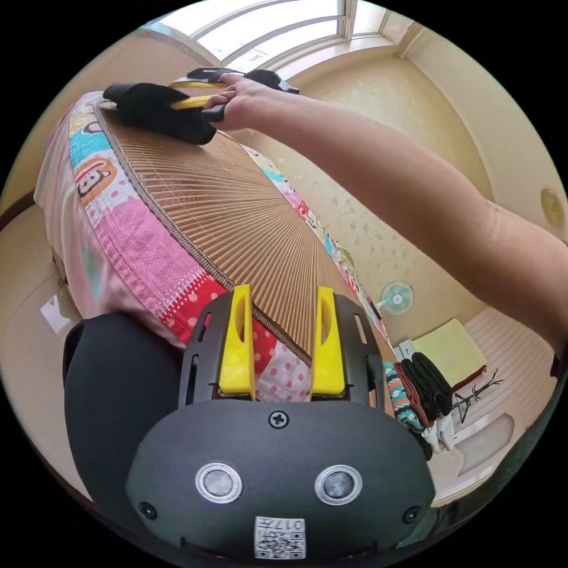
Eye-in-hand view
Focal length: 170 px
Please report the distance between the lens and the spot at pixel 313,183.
About 148.0 centimetres
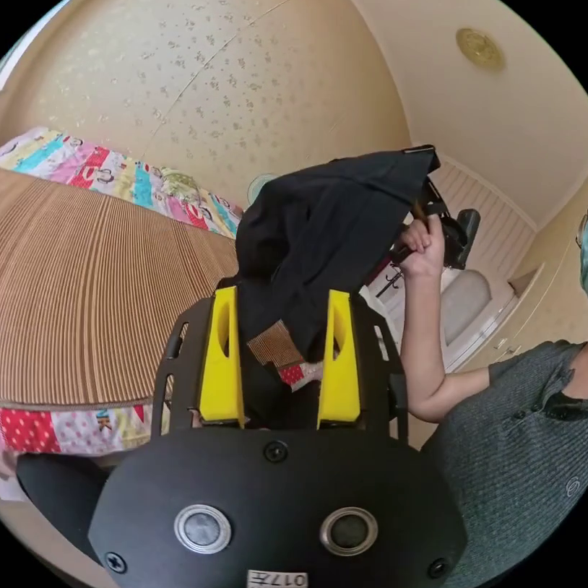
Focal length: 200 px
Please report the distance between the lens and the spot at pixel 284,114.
About 139.0 centimetres
